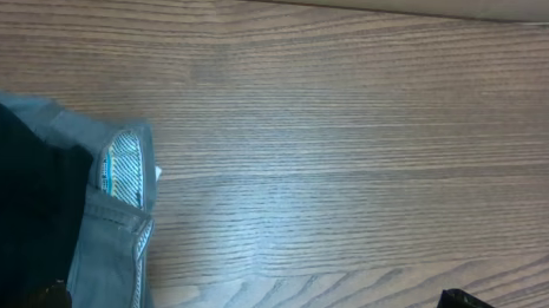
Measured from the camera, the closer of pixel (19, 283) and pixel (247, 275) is pixel (19, 283).
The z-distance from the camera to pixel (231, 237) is 319 mm.
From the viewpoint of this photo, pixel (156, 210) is 306 mm away.
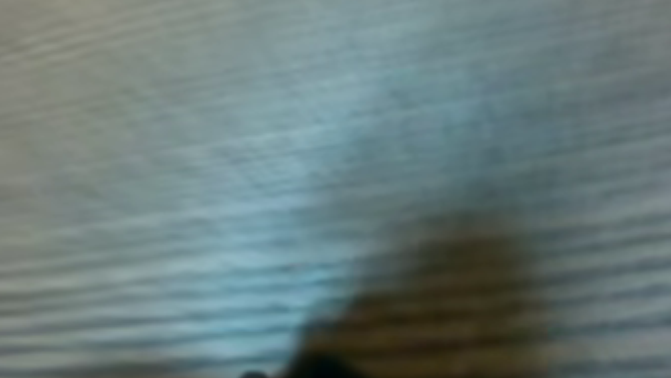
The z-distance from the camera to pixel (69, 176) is 134 mm.
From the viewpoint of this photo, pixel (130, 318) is 130 mm away.
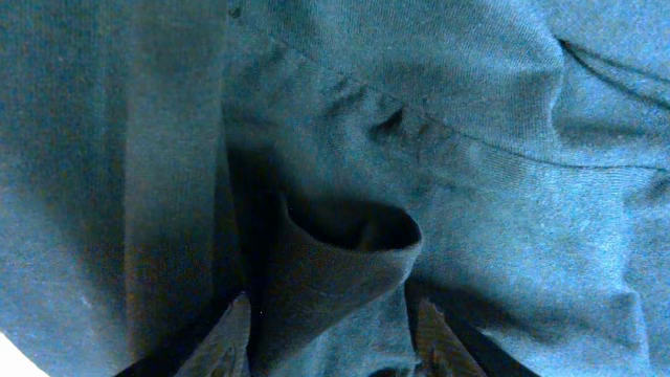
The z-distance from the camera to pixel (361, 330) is 119 mm.
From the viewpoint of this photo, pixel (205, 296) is 93 mm away.
